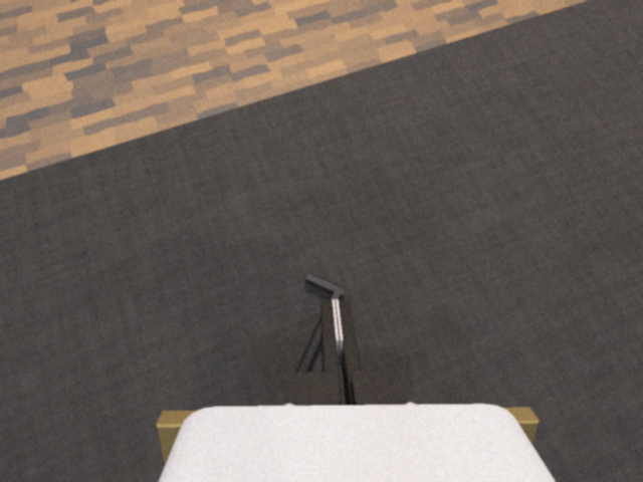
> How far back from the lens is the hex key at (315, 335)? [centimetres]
Roughly 22.5 centimetres.
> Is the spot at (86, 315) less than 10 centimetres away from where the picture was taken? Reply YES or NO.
NO
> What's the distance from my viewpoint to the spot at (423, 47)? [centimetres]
It's 135.3 centimetres away.
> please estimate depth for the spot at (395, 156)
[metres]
About 0.277 metres.
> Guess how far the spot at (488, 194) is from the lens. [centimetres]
The spot at (488, 194) sits about 26.9 centimetres away.
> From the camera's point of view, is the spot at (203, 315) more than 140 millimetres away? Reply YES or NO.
YES
